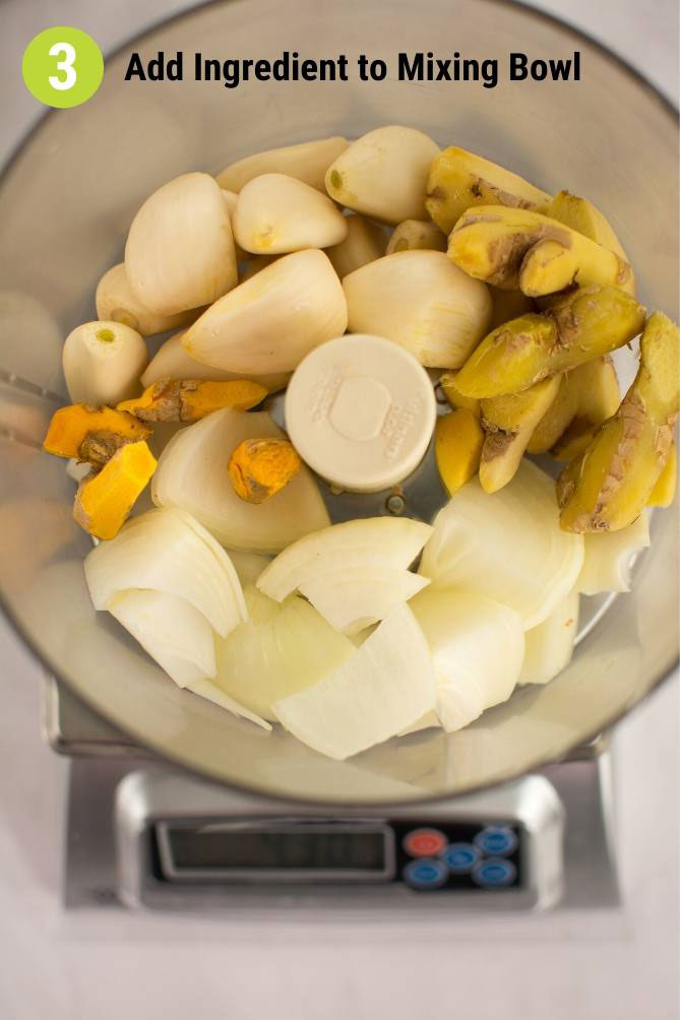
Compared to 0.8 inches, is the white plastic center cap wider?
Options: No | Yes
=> Yes
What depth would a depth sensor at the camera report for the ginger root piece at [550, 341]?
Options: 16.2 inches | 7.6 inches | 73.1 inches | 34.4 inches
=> 16.2 inches
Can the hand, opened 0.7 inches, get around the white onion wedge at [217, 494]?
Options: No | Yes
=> No
